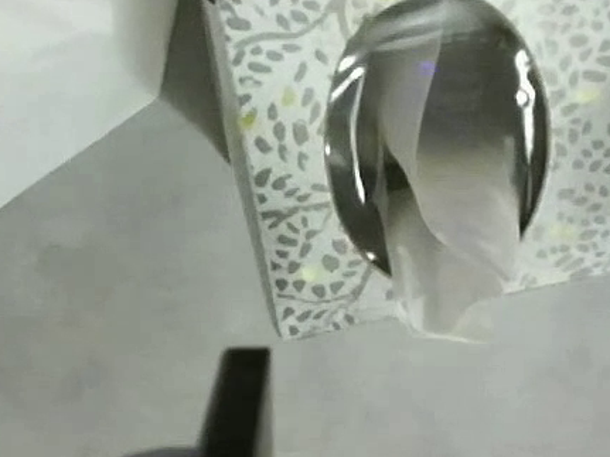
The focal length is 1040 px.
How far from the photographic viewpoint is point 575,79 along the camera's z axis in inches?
11.70

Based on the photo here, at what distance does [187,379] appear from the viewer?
0.492 metres

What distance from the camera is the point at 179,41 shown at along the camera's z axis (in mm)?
417

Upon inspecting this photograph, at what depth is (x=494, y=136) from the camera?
0.296 m

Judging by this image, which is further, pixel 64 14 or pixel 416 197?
pixel 64 14

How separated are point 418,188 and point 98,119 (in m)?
0.184

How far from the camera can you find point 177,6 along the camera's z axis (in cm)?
40.9

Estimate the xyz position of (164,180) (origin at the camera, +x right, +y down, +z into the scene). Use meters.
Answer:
(-0.059, -0.020, 0.445)

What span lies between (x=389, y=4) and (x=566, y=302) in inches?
9.83

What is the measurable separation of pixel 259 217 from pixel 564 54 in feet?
0.324

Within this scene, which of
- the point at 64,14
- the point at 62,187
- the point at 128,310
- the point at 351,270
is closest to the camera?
the point at 351,270

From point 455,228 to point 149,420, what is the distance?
0.264m

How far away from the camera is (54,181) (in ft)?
1.446

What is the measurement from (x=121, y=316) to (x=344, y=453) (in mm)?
133

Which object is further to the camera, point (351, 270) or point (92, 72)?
point (92, 72)

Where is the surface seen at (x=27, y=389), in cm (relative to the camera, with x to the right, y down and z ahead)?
(-12.8, 7.5, 48.6)

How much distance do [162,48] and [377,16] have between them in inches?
6.01

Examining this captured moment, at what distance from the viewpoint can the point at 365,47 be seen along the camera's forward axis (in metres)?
0.285

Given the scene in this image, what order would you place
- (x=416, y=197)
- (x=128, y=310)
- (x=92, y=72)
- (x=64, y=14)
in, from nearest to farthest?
(x=416, y=197) → (x=64, y=14) → (x=92, y=72) → (x=128, y=310)

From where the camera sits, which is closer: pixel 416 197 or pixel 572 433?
pixel 416 197

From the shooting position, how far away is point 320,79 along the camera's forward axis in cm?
28.7

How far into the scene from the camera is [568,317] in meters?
0.492

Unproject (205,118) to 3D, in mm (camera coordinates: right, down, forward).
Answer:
(-40, -45, 433)
